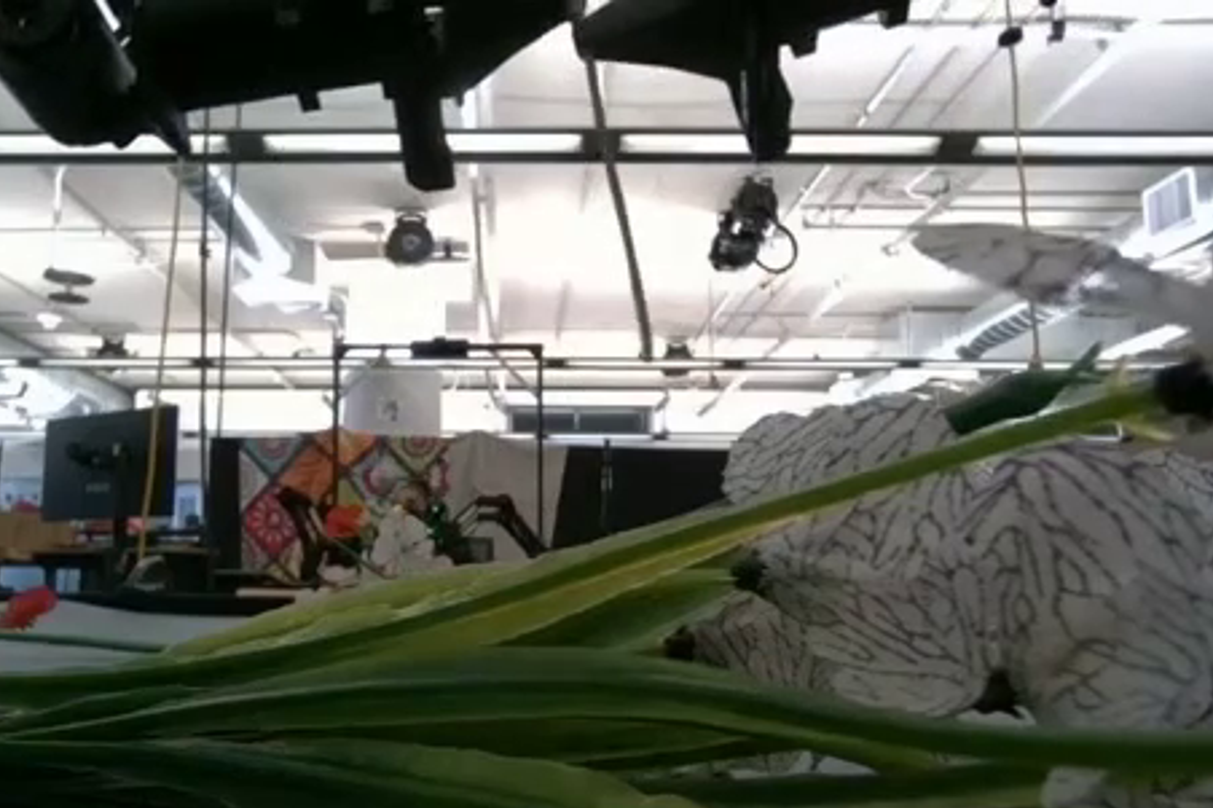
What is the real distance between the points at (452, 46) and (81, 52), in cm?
16.8
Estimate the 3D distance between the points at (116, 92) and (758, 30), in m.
0.310
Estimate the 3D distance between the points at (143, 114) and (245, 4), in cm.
6.9
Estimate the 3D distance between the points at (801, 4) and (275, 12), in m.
0.234
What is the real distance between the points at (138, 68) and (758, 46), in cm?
29.5
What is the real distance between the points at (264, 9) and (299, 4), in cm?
1.6
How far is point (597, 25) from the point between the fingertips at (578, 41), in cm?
1.3
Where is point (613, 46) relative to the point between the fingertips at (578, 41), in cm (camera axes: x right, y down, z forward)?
1.6, 0.6, -0.7
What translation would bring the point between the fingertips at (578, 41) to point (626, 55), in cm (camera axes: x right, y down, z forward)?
2.2, 0.9, -0.5
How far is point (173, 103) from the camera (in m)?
0.409
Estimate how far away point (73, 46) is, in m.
0.387
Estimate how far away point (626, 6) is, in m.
0.405
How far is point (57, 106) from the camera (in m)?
0.406
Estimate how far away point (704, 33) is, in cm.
41.0
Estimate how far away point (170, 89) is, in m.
0.409
